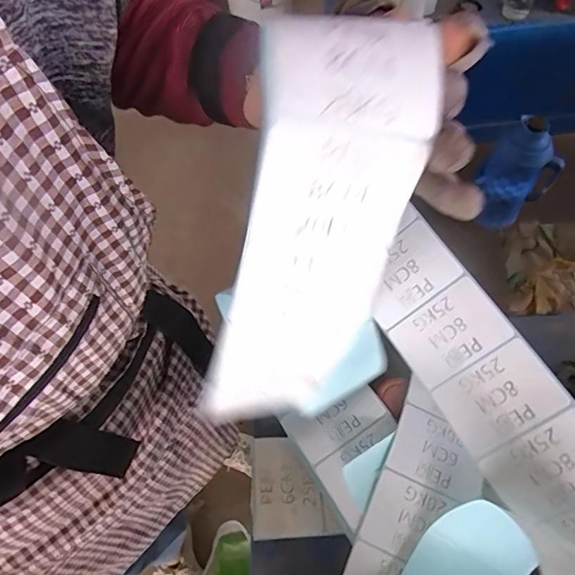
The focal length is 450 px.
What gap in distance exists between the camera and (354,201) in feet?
0.629

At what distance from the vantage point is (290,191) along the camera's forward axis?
179 mm

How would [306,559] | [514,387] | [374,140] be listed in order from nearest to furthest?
[374,140]
[514,387]
[306,559]

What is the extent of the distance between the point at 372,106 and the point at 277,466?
0.917 ft

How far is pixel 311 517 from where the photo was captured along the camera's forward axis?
0.333 metres

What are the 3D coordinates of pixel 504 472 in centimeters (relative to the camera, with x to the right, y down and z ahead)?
(13.8, 11.8, 28.5)

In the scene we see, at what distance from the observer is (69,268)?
233 millimetres

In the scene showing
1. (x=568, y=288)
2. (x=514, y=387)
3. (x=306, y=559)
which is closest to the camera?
(x=514, y=387)

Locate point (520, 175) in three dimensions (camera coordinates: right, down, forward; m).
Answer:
(0.711, -0.341, 1.359)

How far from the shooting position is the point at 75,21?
23.5 cm

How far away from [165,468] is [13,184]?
38.5 centimetres

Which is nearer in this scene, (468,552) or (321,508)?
(468,552)

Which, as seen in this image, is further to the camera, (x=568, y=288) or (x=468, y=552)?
(x=568, y=288)

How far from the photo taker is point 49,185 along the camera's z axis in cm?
20.9

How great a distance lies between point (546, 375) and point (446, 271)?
0.090 metres

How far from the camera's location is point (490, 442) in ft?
0.952

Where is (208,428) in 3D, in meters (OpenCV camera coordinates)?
(-0.099, 0.176, 0.559)

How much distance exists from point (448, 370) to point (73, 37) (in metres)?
0.304

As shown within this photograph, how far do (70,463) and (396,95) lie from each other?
33.5 cm

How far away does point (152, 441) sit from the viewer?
0.416 metres

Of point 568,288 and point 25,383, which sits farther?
point 568,288

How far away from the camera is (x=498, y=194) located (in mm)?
1471

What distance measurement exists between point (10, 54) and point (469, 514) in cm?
35.7
